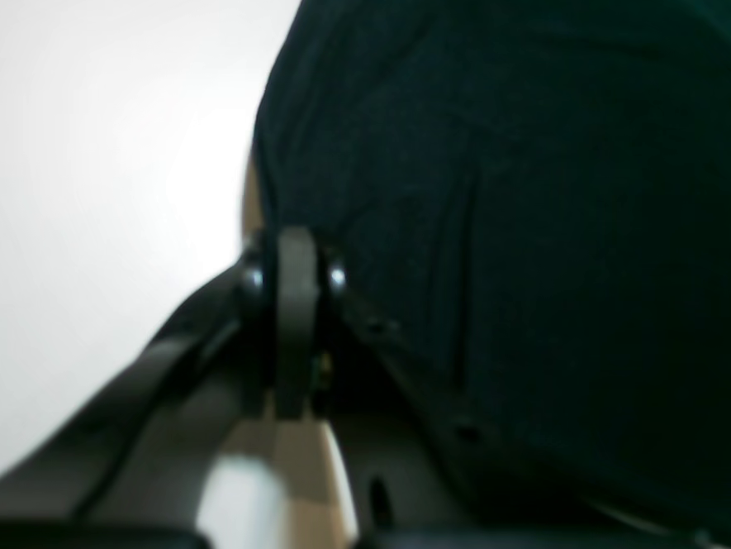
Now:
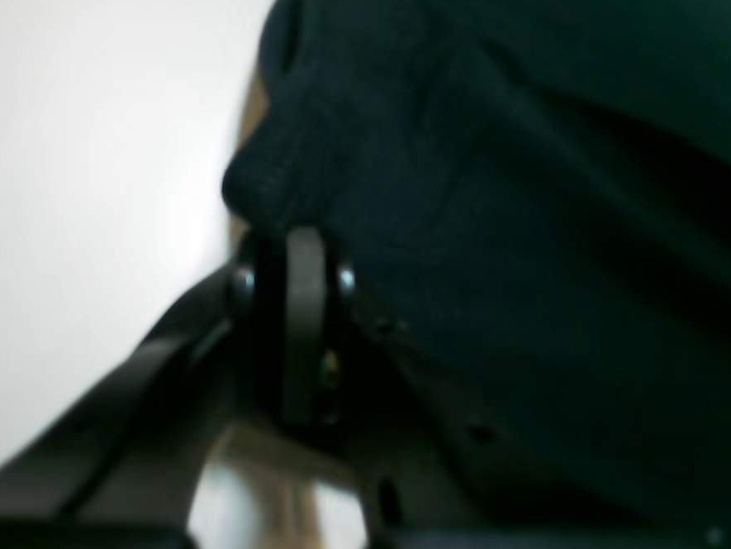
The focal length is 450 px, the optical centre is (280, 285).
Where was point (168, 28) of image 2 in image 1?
out of view
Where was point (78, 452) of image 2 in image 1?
on the gripper
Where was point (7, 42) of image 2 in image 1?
out of view
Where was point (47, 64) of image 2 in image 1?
out of view
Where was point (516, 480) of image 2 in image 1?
on the gripper
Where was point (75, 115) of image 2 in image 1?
out of view
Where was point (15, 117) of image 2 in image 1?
out of view
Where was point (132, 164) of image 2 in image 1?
out of view
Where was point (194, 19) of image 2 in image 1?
out of view
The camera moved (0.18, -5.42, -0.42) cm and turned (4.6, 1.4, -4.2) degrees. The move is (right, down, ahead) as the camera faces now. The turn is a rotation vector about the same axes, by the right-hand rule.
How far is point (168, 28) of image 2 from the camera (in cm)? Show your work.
Match in image 1: out of view, so can't triangulate
Depth by eye ≈ 17.1 cm
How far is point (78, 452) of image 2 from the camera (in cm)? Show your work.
Match in image 1: it moves with the camera, so can't triangulate
Depth by eye ≈ 5.6 cm
